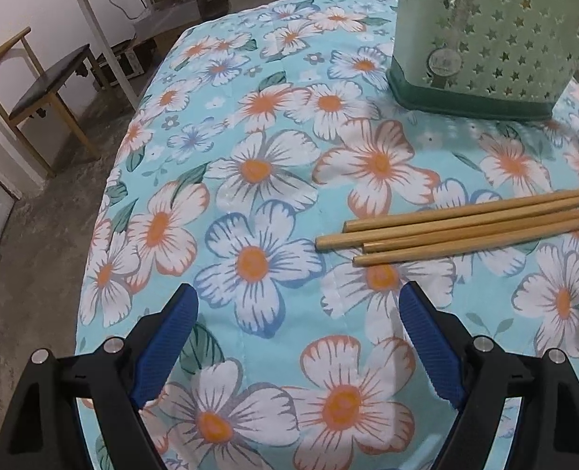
Query: What's the distance from my viewpoint to pixel column 440, row 230? Measure in centimetres. Number only.
Result: 14
Query: Which of pixel column 222, row 147 and pixel column 234, row 66 is at the front, depth-wise?
Result: pixel column 222, row 147
Query: What is the depth value of pixel column 107, row 201? Measure in centimetres. Number only.
Result: 20
Query: Looking at this photo, what's the depth of pixel column 350, row 42? Measure in centimetres. Number only.
Result: 23
Query: What's the as-the-crow-flies distance from pixel column 149, row 131 to pixel column 404, row 373? Measure in centimetres. Number only.
Result: 27
Query: If I drew a straight line from pixel column 350, row 42 to pixel column 107, row 201, how long would it be? Measure in centimetres. Number only.
Result: 27
Query: Depth reading at pixel column 404, row 373? Measure in centimetres. Number only.
Result: 11
Query: Estimate depth: pixel column 149, row 131. Measure in centimetres. Number only.
Result: 23
